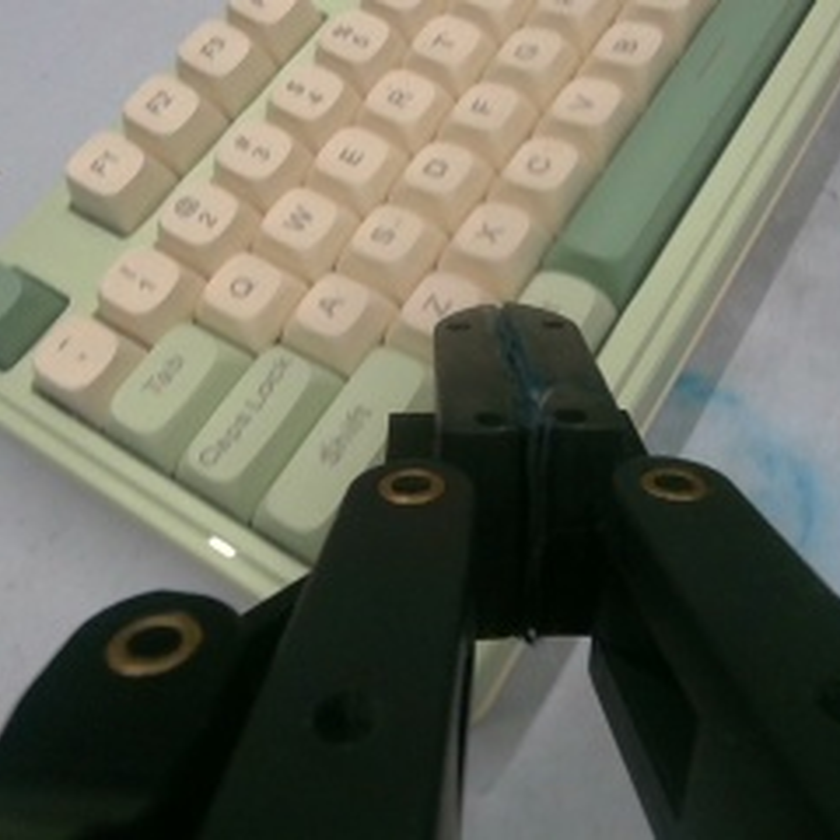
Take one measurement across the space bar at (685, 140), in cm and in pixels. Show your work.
Actual size: about 1.7 cm
Edge pixels: (645, 115), (716, 159)
Size in pixels = sqrt((716 - 645)^2 + (159 - 115)^2) = 84 px
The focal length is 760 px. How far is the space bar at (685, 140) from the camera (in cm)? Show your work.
Distance = focal length * actual size / size in pixels = 760 * 1.7 / 84 = 15.4 cm
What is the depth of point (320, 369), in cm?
14.1
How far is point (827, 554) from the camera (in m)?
0.139
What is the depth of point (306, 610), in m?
0.062
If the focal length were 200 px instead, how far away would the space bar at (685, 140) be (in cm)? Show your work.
Distance = focal length * actual size / size in pixels = 200 * 1.7 / 84 = 4.0 cm
